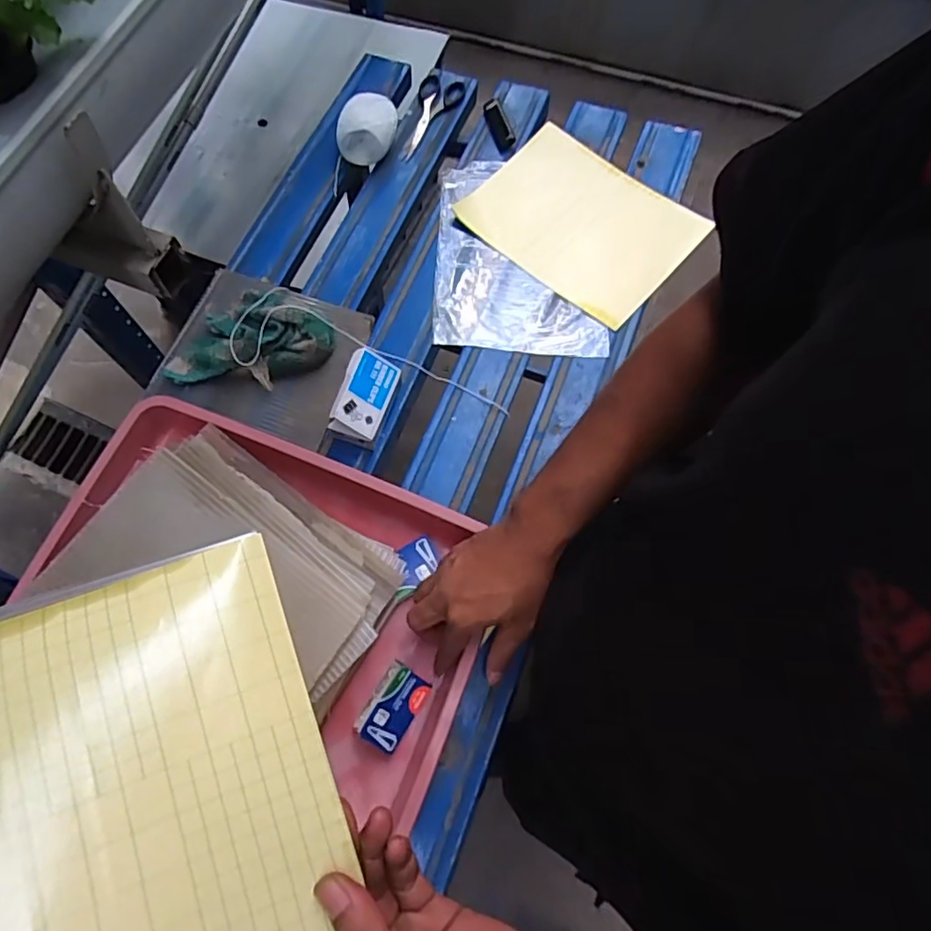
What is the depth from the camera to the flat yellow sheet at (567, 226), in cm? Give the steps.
Edges: (501, 166), (664, 280)
Actual size across the view ~ 24.3 cm
Size in pixels = sqrt((664 - 501)**2 + (280 - 166)**2) = 199 px
Focal length ~ 580 px
Distance = focal length * actual size / size in pixels = 580 * 24.3 / 199 = 70.8 cm
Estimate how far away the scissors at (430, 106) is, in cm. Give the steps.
Edges: (465, 85), (401, 157)
Actual size across the view ~ 13.4 cm
Size in pixels = sqrt((465 - 401)**2 + (157 - 85)**2) = 96 px
Distance = focal length * actual size / size in pixels = 580 * 13.4 / 96 = 81.0 cm
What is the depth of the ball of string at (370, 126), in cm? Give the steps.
Edges: (369, 91), (369, 169)
Actual size across the view ~ 10.1 cm
Size in pixels = 169 - 91 = 78 px
Distance = focal length * actual size / size in pixels = 580 * 10.1 / 78 = 75.1 cm
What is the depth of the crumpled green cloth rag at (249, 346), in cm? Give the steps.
Edges: (169, 381), (318, 314)
Actual size across the view ~ 18.5 cm
Size in pixels = sqrt((318 - 169)**2 + (381 - 314)**2) = 163 px
Distance = focal length * actual size / size in pixels = 580 * 18.5 / 163 = 65.8 cm
